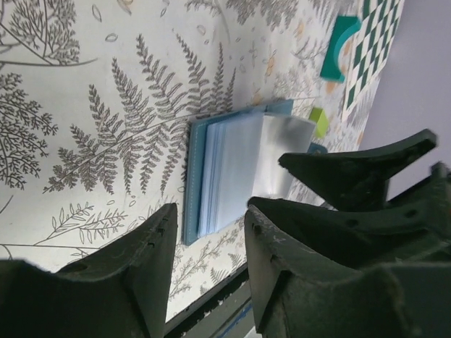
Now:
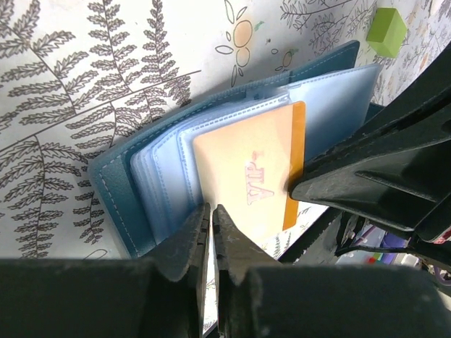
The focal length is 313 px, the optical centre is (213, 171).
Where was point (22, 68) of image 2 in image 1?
[194, 88]
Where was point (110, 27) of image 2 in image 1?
[219, 82]
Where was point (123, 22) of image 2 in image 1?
[222, 82]
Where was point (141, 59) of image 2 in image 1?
[223, 98]
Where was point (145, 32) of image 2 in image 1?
[227, 87]
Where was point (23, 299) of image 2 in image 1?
on the gripper
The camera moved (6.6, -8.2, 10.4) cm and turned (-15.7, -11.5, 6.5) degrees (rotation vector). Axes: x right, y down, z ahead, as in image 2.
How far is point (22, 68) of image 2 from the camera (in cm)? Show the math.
Same point in image 1: (194, 88)
Lens distortion: small
With the camera's turn undone = (194, 88) rotated by (15.7, 11.5, -6.5) degrees = (243, -15)
Parallax in x = 243 - 22 = 221 px
Pixels from centre = 243 - 213 = 30 px
Depth = (focal length · move right - pixels from centre · move ahead) / parallax = (313 · 6.6 - 30 · 10.4) / 221 = (2065.8 - 312) / 221 = 1753.8 / 221 = 7.9 cm
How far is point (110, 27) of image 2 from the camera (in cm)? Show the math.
Same point in image 1: (219, 82)
Lens distortion: small
With the camera's turn undone = (219, 82) rotated by (15.7, 11.5, -6.5) degrees = (271, -29)
Parallax in x = 271 - 110 = 161 px
Pixels from centre = 271 - 213 = 58 px
Depth = (focal length · move right - pixels from centre · move ahead) / parallax = (313 · 6.6 - 58 · 10.4) / 161 = (2065.8 - 603.2) / 161 = 1462.6 / 161 = 9.1 cm
